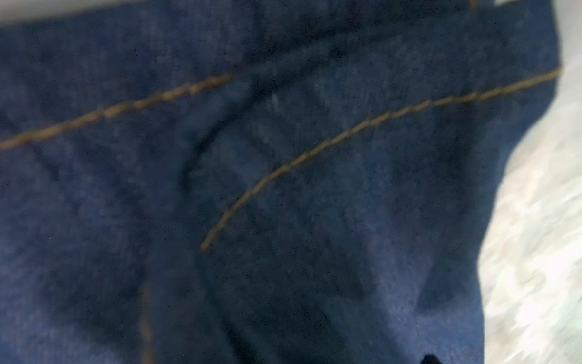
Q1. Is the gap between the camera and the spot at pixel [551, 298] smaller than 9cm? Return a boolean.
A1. false

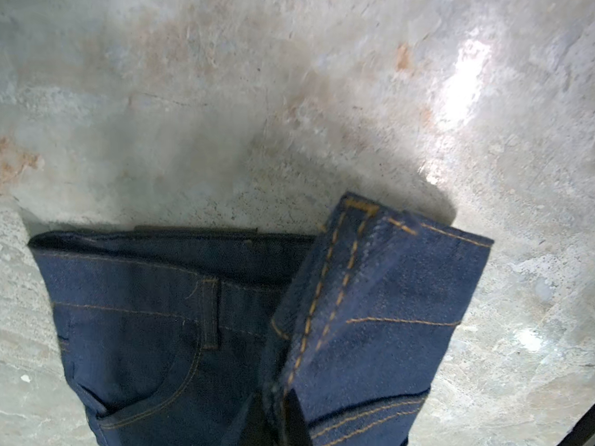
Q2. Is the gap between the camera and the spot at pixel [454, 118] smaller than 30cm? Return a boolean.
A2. true

